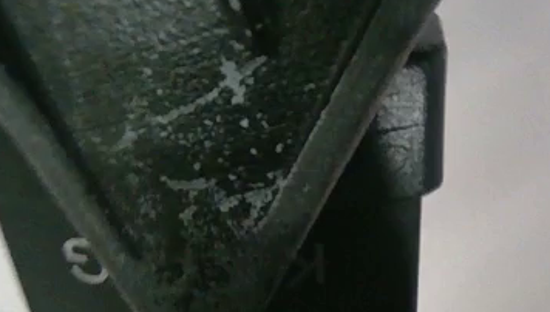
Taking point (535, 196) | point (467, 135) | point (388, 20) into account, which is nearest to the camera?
point (388, 20)

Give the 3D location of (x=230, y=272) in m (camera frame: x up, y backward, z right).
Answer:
(-0.012, -0.069, -0.004)

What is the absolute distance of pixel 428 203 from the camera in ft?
1.265

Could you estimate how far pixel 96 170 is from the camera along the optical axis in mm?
65

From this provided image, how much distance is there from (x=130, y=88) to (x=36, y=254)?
0.105 feet

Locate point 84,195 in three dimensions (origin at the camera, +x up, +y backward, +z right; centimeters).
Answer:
(-0.4, -6.6, -1.8)

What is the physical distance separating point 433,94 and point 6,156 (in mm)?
46

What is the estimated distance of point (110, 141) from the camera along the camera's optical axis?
6.4 centimetres

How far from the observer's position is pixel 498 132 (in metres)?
0.412

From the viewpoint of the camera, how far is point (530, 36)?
0.425m

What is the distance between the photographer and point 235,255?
0.068 metres

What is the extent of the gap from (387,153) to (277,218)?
0.61 inches

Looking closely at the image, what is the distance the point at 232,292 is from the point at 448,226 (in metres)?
0.341

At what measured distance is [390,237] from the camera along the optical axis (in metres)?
0.077

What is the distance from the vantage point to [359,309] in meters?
0.082

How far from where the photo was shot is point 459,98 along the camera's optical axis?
1.305ft

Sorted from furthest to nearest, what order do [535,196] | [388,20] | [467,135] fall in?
[535,196]
[467,135]
[388,20]

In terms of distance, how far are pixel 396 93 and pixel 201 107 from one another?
0.022 meters

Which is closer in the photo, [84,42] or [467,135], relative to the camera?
[84,42]

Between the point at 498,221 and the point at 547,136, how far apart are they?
0.233 feet

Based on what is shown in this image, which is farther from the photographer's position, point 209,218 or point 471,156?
point 471,156

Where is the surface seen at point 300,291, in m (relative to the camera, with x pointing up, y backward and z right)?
(-0.016, -0.080, 0.003)
